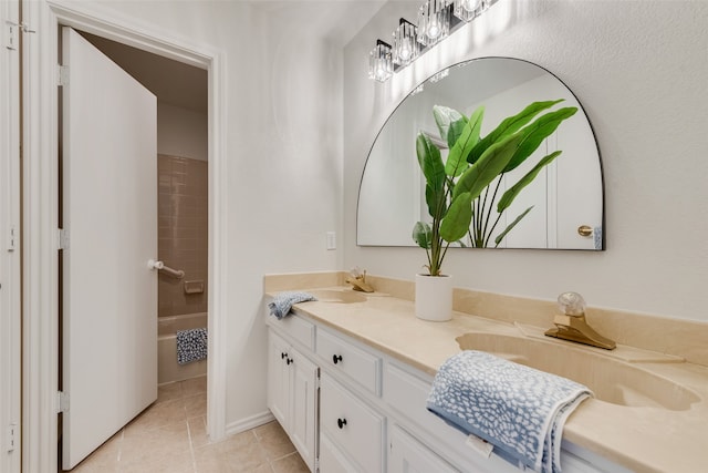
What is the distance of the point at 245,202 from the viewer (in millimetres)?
1688

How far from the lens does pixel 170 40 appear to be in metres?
1.50

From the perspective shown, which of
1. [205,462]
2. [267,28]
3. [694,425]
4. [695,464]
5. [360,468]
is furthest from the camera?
[267,28]

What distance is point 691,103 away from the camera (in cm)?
73

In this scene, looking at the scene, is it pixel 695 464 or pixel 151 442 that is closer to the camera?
pixel 695 464

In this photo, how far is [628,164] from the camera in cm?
83

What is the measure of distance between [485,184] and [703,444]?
648 millimetres

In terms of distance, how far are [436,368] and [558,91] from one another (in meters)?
0.97

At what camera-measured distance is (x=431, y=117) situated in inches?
55.9

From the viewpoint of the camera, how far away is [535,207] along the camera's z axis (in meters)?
1.04

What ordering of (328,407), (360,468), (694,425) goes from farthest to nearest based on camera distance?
(328,407) > (360,468) > (694,425)

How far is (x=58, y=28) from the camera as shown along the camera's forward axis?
137 cm

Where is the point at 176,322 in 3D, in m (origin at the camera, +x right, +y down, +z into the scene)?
(-1.67, 0.81, 2.75)

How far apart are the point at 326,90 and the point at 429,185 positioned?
49.5 inches

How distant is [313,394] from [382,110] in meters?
1.53

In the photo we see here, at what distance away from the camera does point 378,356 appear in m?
0.88

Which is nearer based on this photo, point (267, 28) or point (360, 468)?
point (360, 468)

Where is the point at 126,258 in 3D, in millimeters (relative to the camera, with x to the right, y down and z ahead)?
(-1305, 127, 1675)

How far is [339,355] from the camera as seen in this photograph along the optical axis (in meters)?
1.05

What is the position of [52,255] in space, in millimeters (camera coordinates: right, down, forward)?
(-1349, 84, 1306)

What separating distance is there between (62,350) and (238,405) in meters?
0.90

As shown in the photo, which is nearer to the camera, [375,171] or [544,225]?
[544,225]

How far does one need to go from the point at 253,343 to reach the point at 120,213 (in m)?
1.05
